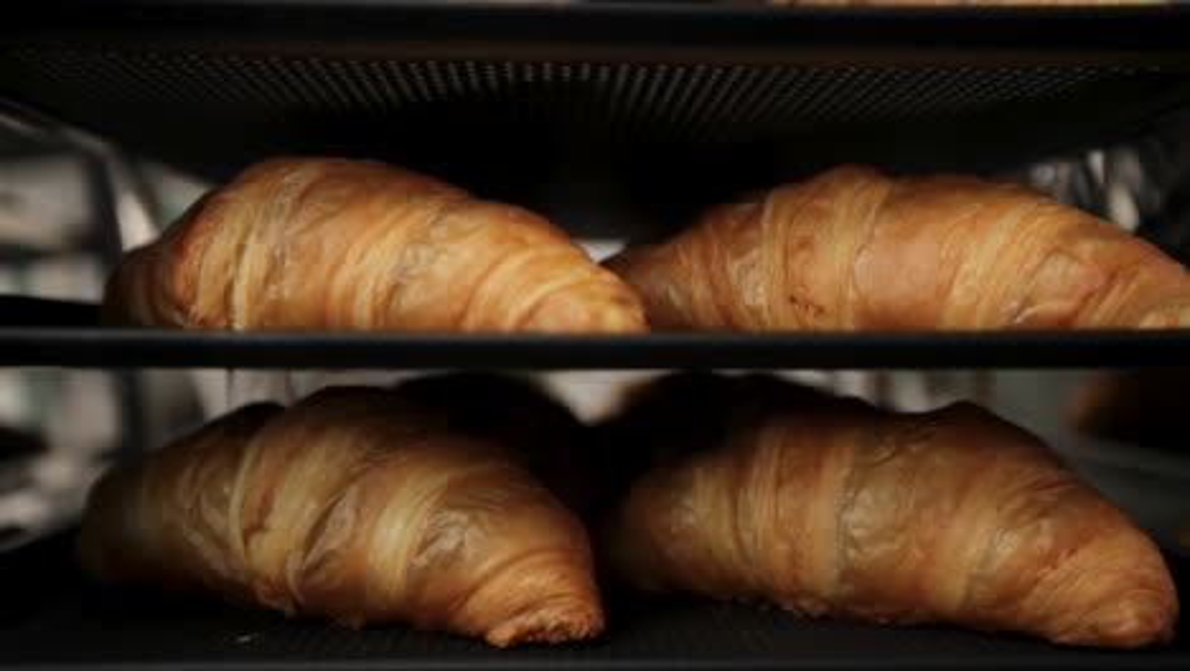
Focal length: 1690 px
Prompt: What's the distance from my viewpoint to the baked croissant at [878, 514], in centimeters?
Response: The baked croissant at [878, 514] lies at roughly 41.9 cm from the camera.

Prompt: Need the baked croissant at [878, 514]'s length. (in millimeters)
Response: A ruler laid along the baked croissant at [878, 514] would read about 145 mm.

